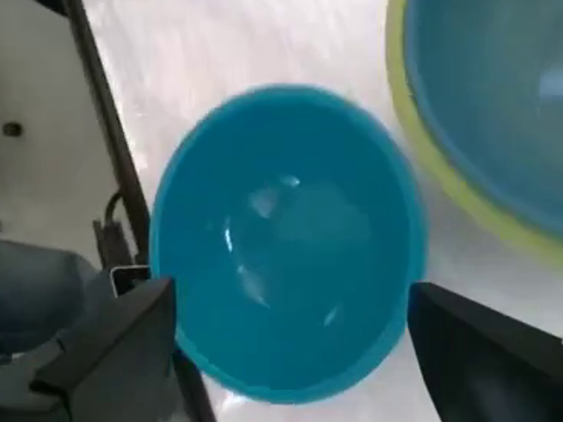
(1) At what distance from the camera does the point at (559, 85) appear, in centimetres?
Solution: 23.3
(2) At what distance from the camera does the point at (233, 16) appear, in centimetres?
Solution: 34.5
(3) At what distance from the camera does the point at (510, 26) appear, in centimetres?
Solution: 23.6
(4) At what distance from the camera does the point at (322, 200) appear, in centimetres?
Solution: 27.5
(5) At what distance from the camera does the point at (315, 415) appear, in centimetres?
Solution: 28.4
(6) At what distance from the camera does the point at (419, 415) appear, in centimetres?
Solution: 25.5
